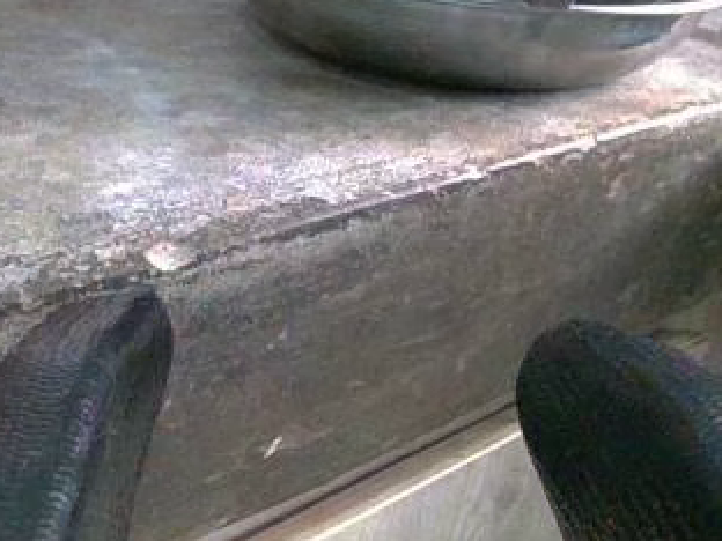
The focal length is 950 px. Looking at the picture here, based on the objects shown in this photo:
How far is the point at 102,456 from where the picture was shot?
0.07 meters

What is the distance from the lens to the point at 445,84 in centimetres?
26.8

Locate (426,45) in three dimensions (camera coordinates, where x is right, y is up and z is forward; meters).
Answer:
(0.017, 0.060, 0.247)

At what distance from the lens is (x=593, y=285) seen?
0.28 meters

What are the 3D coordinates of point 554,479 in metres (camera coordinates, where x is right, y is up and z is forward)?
(0.020, -0.021, 0.100)

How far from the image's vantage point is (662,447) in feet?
0.25

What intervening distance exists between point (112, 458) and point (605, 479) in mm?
43

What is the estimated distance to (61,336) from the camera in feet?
0.28

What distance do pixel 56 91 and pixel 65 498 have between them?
0.19 meters

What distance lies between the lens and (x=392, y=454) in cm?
25.1

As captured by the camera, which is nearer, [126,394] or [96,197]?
[126,394]

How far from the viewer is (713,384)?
3.22 inches

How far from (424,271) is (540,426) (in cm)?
11.9

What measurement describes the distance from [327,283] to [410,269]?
2.5cm

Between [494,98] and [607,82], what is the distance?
0.04m

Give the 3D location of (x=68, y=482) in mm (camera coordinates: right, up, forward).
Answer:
(-21, -15, 65)

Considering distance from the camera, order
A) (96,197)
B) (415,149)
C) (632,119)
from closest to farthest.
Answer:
1. (96,197)
2. (415,149)
3. (632,119)

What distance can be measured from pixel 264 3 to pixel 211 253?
0.387ft

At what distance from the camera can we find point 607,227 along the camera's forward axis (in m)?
0.27

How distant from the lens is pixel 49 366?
7.9 centimetres

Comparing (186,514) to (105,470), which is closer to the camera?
(105,470)

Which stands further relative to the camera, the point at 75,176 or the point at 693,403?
the point at 75,176

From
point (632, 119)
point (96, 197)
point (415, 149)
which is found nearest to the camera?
point (96, 197)
